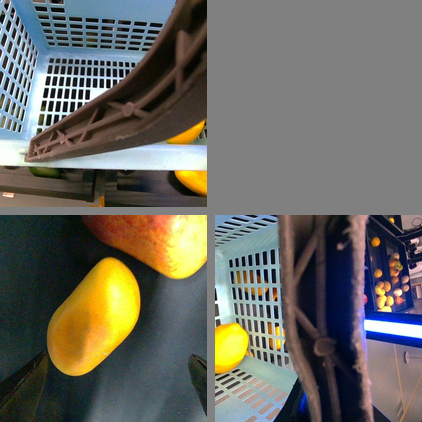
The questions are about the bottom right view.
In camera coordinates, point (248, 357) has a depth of 33.0 centimetres.
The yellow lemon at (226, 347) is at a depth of 28.4 centimetres.
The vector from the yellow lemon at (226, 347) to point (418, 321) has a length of 29.9 centimetres.
